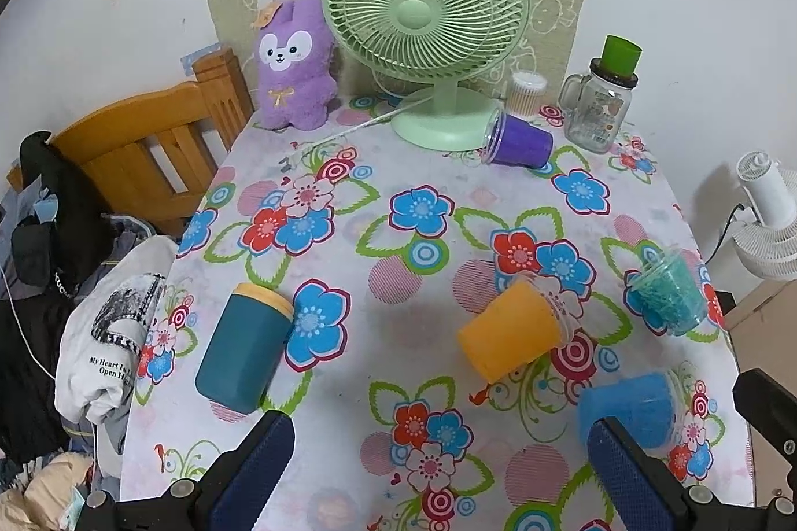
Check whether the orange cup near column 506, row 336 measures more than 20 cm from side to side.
no
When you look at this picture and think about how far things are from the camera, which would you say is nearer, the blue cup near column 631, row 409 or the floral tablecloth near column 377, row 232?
The blue cup is closer to the camera.
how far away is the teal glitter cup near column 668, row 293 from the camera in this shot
Roughly 31 cm.
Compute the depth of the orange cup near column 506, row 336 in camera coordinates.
That's 28 cm.
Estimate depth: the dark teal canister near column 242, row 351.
Close to 27 cm.
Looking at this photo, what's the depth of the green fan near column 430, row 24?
About 27 cm from the camera.
